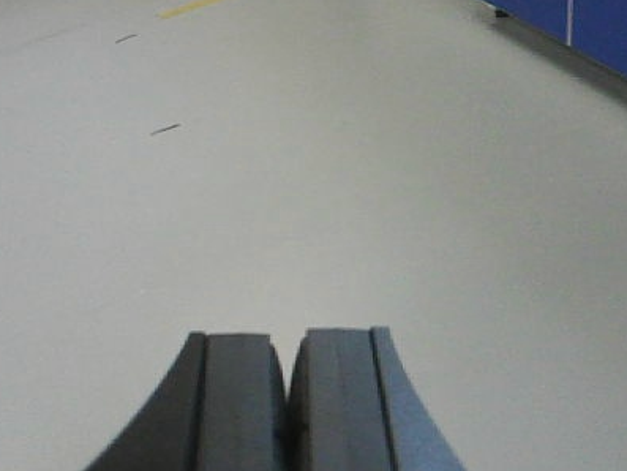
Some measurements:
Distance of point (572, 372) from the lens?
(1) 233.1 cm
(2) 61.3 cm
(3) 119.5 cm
(3)
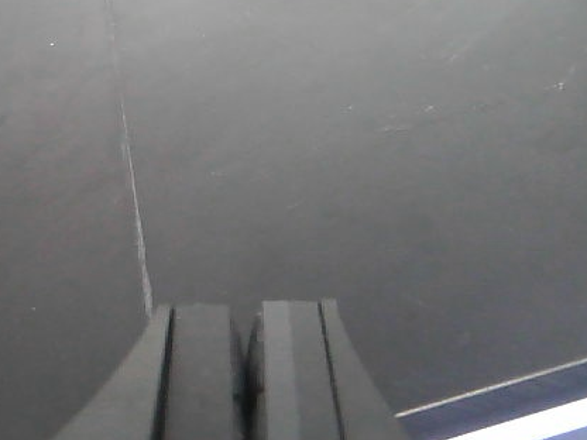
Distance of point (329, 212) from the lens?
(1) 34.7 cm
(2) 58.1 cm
(1)
